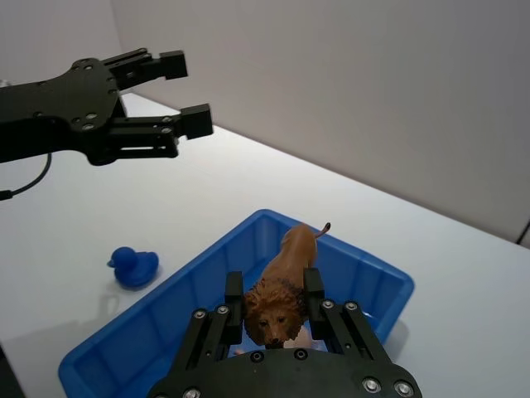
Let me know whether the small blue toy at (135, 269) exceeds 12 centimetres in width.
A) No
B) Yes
A
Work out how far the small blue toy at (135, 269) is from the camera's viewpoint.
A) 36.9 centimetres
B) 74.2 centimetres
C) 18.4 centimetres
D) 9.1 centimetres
A
